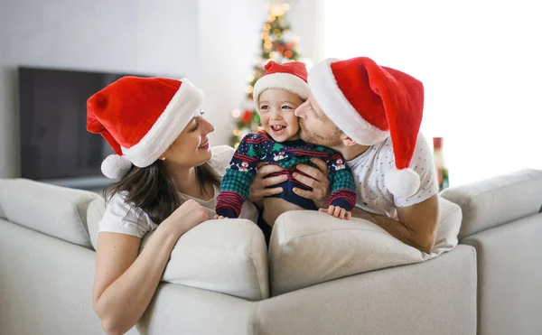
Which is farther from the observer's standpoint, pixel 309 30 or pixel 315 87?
pixel 309 30

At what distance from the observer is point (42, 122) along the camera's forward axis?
4.57m

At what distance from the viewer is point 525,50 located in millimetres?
4605

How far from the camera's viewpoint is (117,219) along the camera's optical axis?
1.41 metres

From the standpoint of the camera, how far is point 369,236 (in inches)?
52.4

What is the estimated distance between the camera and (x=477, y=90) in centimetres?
496

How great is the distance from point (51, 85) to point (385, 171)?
12.8 ft

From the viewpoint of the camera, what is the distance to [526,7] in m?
4.56

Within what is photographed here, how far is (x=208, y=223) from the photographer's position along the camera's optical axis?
1.31 metres

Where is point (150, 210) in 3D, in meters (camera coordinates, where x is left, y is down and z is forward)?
(0.35, 0.13, 1.50)

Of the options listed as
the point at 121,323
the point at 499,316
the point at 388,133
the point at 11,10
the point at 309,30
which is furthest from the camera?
the point at 309,30

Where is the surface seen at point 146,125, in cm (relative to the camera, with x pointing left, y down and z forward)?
(37, -12, 157)

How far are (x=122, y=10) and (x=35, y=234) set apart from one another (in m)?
3.71

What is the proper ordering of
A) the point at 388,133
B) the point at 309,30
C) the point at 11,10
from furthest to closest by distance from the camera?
1. the point at 309,30
2. the point at 11,10
3. the point at 388,133

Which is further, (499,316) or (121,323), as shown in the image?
(499,316)

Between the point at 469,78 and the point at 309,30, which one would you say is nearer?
the point at 469,78

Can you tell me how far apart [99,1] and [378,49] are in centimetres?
297

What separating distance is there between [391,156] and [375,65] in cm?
28

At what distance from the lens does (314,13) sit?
6.63 meters

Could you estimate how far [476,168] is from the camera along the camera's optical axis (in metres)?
5.01

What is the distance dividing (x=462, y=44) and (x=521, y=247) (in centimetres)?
367

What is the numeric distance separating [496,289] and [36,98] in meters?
4.06

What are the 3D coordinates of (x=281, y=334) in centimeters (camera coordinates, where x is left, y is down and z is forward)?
(-2, 35, 109)
